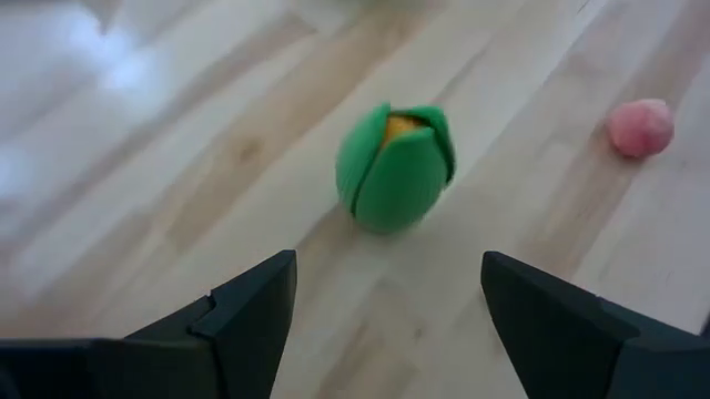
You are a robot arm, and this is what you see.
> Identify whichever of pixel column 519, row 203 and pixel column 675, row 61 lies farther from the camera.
Seen from the camera, of pixel column 519, row 203 and pixel column 675, row 61 the further one is pixel column 675, row 61.
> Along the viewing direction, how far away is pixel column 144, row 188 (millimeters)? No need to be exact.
The camera depth at pixel column 144, row 188 is 224mm.
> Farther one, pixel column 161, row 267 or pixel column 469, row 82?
Of the pair pixel column 161, row 267 and pixel column 469, row 82, the one farther out is pixel column 469, row 82.
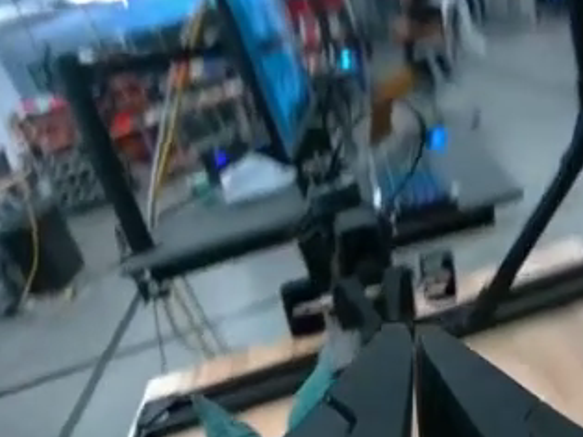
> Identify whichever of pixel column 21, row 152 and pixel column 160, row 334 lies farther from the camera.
Seen from the camera, of pixel column 21, row 152 and pixel column 160, row 334 the further one is pixel column 21, row 152.
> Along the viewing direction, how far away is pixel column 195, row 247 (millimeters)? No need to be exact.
The camera depth at pixel column 195, row 247 is 1108mm.
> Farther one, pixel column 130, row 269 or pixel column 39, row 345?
Of the pair pixel column 130, row 269 and pixel column 39, row 345, the one farther out is pixel column 39, row 345.
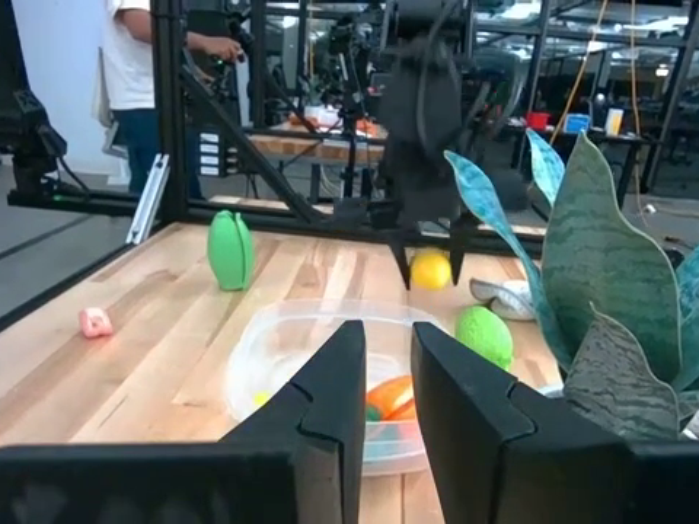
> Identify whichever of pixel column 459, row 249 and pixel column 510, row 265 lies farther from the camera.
Seen from the camera, of pixel column 459, row 249 and pixel column 510, row 265 the further one is pixel column 510, row 265.
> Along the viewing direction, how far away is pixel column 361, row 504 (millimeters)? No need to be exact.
The camera depth at pixel column 361, row 504 is 285mm.
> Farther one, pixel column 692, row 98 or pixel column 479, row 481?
Of the pair pixel column 692, row 98 and pixel column 479, row 481, the one farther out is pixel column 692, row 98.
